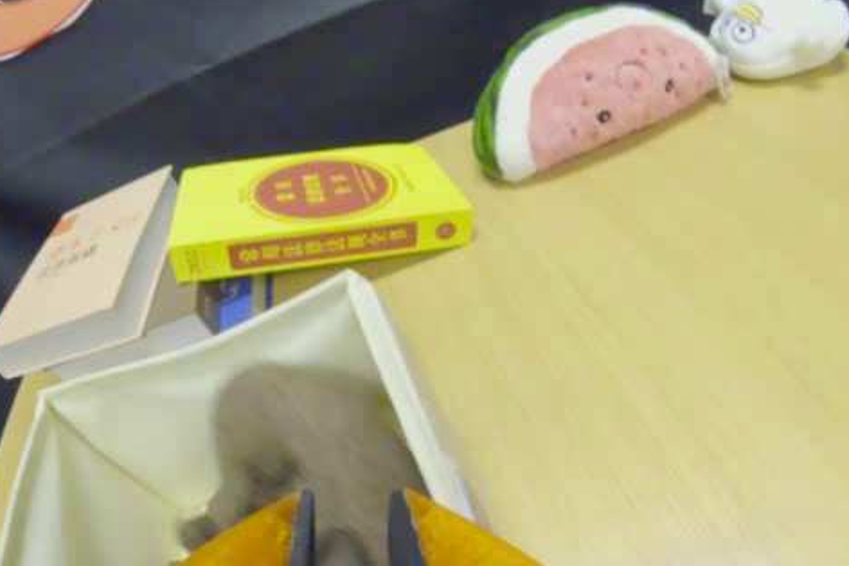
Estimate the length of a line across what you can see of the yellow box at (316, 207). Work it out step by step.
Actual span ≈ 26.0 cm
Edge pixels: (171, 226), (458, 190)
Apparent span = √((458 − 171)² + (226 − 190)²) = 289 px
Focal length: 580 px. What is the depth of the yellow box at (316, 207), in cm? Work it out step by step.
Distance from the camera = focal length × actual span / apparent span = 580 × 26.0 / 289 = 52.2 cm
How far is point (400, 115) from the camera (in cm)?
82.1
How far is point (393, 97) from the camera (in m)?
0.805
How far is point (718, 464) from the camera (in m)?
0.242
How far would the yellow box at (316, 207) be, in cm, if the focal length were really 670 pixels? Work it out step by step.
Distance from the camera = focal length × actual span / apparent span = 670 × 26.0 / 289 = 60.3 cm
